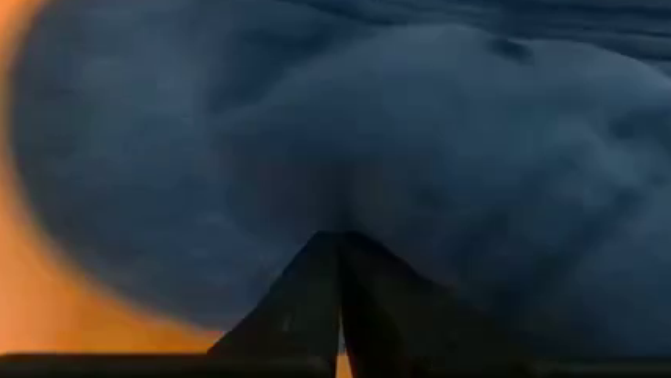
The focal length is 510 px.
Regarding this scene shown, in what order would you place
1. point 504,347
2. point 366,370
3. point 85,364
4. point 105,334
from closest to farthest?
point 85,364 < point 504,347 < point 366,370 < point 105,334

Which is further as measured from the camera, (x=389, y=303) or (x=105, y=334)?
(x=105, y=334)

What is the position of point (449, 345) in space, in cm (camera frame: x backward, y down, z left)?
(-6.3, 1.9, -1.3)

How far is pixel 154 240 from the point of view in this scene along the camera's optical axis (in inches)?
5.74

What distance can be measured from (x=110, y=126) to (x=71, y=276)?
2.42 inches

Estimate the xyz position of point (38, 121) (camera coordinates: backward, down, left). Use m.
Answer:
(-0.157, -0.022, 0.098)

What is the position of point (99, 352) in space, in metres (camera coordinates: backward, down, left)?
(-0.171, 0.057, 0.082)

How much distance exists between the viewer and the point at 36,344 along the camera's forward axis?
0.170 meters

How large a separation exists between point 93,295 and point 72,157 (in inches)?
2.07

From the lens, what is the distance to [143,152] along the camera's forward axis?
5.72 inches

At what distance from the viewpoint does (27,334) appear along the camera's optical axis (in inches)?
6.70

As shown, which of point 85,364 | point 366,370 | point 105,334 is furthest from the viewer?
point 105,334

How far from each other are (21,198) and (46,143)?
27mm

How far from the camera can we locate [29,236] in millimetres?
174

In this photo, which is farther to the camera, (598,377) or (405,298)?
(405,298)

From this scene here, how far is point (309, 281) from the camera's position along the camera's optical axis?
0.079m

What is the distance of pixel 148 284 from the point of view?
5.89 inches

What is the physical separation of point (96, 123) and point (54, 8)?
0.165ft

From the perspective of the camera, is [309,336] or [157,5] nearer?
[309,336]

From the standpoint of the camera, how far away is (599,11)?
0.143 metres

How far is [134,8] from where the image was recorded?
156 mm

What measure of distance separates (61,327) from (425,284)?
148mm

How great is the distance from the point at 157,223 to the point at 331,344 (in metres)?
0.097
